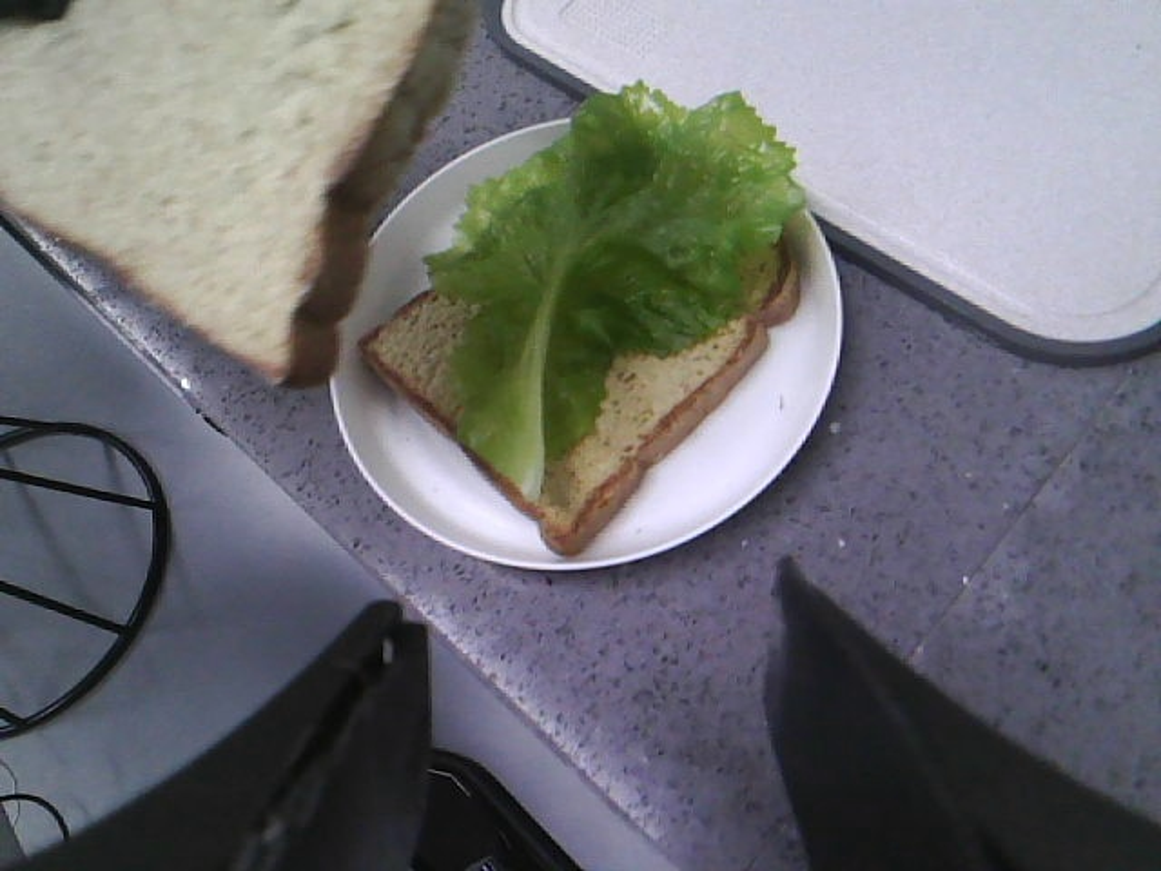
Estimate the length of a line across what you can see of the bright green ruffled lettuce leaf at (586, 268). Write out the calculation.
Real size ~ 13.7 cm
Endpoints: (456, 385), (758, 115)
Size in the image = sqrt((758 - 456)**2 + (385 - 115)**2) = 405 px
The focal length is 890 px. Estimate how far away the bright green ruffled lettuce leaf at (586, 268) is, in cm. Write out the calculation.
Depth = focal length * real size / size in the image = 890 * 13.7 / 405 = 30.1 cm
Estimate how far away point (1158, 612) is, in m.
0.264
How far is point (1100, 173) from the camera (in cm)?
31.9
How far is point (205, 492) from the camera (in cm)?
132.2
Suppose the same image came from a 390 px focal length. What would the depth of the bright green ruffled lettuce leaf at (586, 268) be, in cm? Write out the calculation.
Depth = focal length * real size / size in the image = 390 * 13.7 / 405 = 13.2 cm
